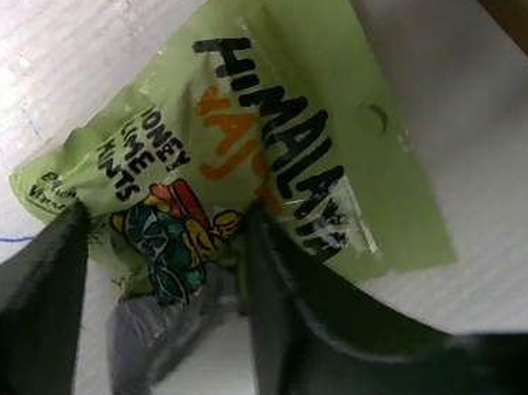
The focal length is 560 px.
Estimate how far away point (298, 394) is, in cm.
7.9
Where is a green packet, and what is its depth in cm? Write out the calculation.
Location: (266, 103)
Edges: (91, 239), (392, 95)
Apparent span = √((392 − 91)² + (239 − 95)²) = 334 px
Physical span ≈ 8.1 cm
Depth = focal length × physical span ÷ apparent span = 560 × 8.1 ÷ 334 = 13.6 cm
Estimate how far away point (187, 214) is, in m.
0.128
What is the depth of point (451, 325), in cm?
15.4
